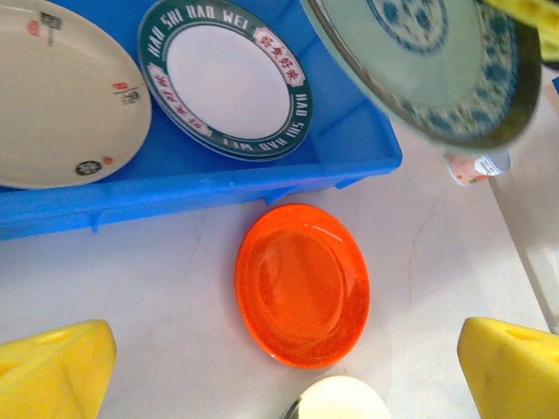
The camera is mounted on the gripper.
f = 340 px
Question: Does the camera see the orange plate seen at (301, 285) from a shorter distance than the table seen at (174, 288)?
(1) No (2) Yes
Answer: (1)

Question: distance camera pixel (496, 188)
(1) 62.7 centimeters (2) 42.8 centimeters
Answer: (1)

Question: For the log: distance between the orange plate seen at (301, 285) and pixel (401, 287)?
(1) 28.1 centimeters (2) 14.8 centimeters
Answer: (2)

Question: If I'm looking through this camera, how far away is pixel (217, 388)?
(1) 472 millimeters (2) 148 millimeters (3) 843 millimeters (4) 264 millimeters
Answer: (4)

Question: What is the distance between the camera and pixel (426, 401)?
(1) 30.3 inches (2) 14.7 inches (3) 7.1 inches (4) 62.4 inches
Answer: (2)

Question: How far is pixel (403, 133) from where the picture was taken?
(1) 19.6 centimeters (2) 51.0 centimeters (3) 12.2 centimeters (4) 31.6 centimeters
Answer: (2)

